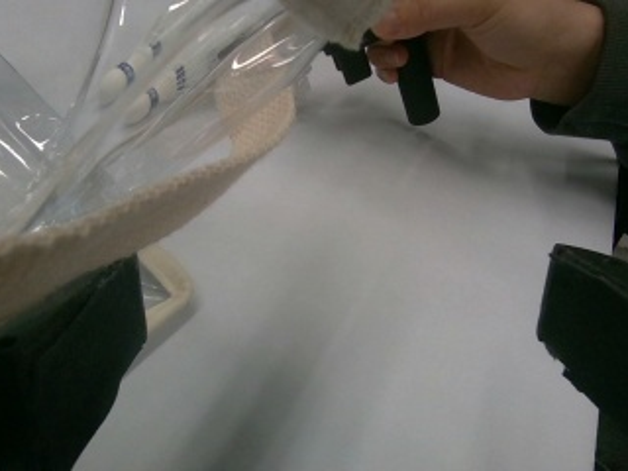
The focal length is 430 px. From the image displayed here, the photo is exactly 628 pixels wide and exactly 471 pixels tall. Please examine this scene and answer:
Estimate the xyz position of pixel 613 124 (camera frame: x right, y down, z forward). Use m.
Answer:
(0.195, -0.073, 0.283)

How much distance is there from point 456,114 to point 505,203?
10.9cm

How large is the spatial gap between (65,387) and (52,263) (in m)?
0.027

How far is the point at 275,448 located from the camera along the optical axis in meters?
0.145

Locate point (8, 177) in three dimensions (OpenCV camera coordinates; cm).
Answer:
(-14.8, -2.8, 19.9)

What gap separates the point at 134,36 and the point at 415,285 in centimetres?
28.5

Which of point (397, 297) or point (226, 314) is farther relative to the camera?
point (397, 297)

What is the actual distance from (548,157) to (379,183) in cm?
17.2

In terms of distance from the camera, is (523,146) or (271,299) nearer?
(271,299)

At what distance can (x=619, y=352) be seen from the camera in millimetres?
74

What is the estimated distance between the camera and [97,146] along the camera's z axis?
226mm

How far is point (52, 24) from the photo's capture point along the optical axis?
0.312 meters

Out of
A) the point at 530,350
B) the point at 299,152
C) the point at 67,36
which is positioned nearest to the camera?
the point at 530,350

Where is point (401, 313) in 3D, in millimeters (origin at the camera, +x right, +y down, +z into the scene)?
(41, 36, 201)

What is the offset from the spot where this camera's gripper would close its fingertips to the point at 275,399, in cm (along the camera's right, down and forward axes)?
(-2.0, 5.3, 4.4)

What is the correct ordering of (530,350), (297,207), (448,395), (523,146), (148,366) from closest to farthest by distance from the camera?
(148,366), (448,395), (530,350), (297,207), (523,146)

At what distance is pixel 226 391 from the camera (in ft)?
0.507

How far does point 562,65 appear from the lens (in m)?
0.266

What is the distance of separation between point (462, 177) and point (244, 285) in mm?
182

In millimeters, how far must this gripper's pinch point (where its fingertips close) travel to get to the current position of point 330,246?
107

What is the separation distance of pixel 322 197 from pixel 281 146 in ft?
0.165

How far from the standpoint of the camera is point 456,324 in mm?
204

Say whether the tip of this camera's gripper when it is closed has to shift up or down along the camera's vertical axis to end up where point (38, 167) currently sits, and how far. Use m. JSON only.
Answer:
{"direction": "up", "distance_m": 0.042}

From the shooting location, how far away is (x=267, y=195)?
236mm

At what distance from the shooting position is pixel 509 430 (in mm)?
172

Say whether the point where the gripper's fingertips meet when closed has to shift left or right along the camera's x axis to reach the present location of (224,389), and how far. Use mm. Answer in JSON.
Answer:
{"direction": "left", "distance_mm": 38}

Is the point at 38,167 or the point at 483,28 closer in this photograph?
the point at 38,167
